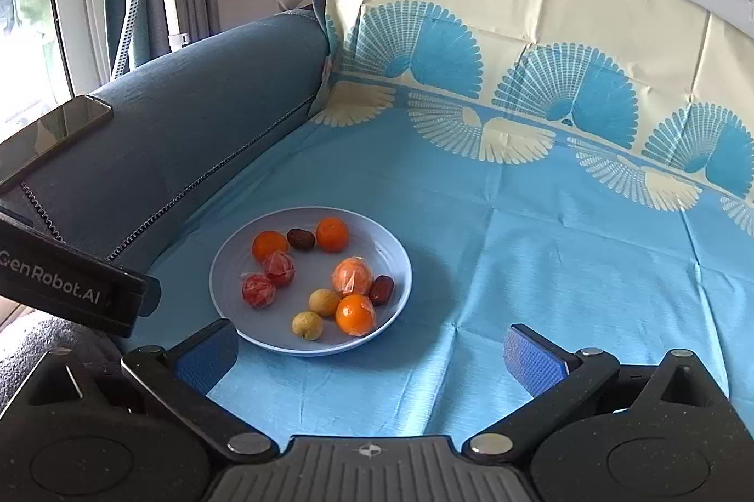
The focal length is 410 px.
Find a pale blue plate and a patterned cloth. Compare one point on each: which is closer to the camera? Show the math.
Pale blue plate: pixel (392, 245), depth ≈ 43.4 cm
Patterned cloth: pixel (567, 212), depth ≈ 52.7 cm
Compare the depths: 43.4 < 52.7
Closer: pale blue plate
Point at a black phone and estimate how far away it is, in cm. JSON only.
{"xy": [44, 141], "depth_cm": 31.1}
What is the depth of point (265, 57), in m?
0.59
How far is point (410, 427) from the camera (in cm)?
29.8
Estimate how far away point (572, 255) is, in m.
0.46
